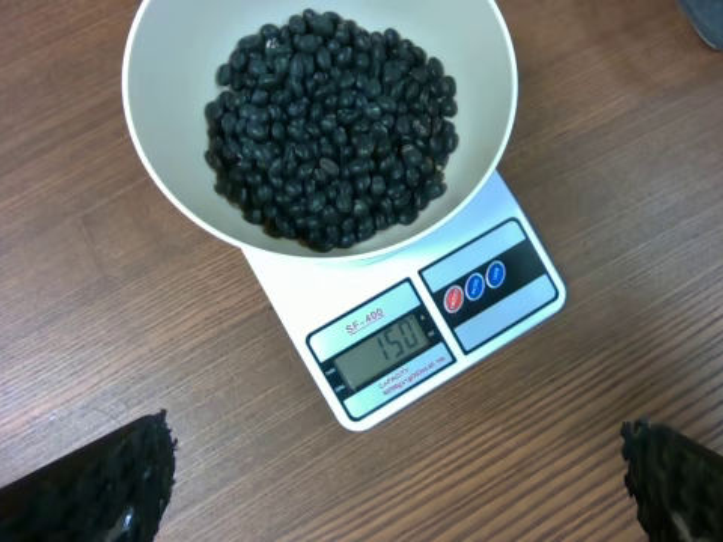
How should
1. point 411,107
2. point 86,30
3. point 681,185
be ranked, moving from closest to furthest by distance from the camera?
1. point 411,107
2. point 681,185
3. point 86,30

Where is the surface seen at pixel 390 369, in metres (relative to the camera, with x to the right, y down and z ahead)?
(0.017, 0.055, 0.274)

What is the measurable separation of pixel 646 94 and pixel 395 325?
9.32 inches

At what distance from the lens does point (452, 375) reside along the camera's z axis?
274mm

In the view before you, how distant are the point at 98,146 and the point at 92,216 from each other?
0.145ft

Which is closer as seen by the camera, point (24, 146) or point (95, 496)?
point (95, 496)

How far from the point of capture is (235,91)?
10.60 inches

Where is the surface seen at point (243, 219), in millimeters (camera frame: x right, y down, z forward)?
(-59, -26, 254)

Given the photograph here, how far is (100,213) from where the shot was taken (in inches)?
12.22

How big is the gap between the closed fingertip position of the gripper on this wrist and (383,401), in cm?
18.1

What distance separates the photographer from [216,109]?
26.4 cm

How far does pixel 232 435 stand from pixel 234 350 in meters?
0.049

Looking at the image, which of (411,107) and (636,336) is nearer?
(411,107)

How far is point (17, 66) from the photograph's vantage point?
328mm

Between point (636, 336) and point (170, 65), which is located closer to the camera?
point (170, 65)

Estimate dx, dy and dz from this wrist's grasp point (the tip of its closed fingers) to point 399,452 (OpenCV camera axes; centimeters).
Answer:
(1.4, 7.2, 18.8)

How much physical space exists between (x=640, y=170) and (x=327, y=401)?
0.817ft

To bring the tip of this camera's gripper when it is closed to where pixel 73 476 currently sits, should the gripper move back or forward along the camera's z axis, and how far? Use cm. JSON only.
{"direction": "back", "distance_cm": 2.1}

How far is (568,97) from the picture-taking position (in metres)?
0.317

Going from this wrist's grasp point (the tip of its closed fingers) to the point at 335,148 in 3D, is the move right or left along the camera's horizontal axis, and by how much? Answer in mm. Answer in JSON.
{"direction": "left", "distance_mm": 22}

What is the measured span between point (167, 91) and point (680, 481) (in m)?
0.246

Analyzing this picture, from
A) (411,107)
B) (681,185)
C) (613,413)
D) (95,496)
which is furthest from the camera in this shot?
(681,185)

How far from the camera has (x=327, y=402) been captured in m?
0.272

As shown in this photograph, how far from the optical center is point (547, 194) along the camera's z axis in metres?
0.306

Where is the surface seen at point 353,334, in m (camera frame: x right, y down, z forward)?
(-0.004, 0.036, 0.274)

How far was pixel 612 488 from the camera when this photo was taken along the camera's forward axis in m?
0.276

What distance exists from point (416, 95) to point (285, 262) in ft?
0.380
